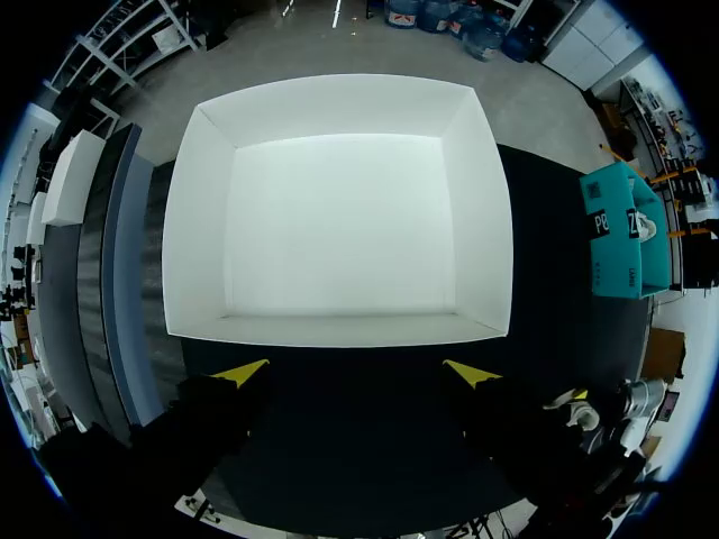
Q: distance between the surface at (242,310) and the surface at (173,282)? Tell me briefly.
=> Estimated: 14.1 cm.
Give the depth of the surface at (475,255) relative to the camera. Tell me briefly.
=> Somewhere near 28.0 cm.
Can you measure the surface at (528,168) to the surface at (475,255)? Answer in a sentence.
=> They're about 27.7 cm apart.
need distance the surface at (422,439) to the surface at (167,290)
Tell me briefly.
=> About 46.0 cm, straight-line.
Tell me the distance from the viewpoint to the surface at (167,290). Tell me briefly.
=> Roughly 20.6 cm from the viewpoint.
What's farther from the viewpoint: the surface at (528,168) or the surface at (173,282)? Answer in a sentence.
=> The surface at (528,168) is the farther one.
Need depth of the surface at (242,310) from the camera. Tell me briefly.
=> 34.6 cm from the camera.
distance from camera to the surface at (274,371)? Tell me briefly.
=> Approximately 34.6 cm.
